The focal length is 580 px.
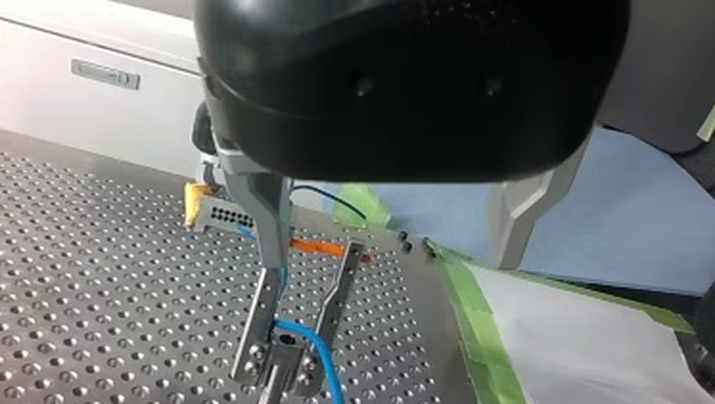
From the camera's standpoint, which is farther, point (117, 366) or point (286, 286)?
point (286, 286)

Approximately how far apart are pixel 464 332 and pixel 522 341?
0.204 ft

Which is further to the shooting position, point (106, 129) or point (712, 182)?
point (106, 129)

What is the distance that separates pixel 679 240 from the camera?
84.2cm

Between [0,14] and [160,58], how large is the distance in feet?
0.89

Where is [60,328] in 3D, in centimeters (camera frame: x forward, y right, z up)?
(36.0, -18.6, -7.9)

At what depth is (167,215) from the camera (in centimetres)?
54.9

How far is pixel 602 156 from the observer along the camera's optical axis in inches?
40.99

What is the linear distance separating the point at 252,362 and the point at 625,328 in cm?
56.4

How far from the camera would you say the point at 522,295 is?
637 mm

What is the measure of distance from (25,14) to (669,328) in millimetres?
1098

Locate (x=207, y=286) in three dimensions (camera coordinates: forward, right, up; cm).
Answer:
(45.4, -11.7, -6.6)

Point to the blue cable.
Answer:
[330,370]

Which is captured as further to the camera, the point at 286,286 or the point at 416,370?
the point at 286,286

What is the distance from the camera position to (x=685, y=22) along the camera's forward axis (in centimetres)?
107.8

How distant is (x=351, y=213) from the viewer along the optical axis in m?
0.70

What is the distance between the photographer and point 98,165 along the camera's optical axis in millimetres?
611

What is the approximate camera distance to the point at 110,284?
1.366 ft
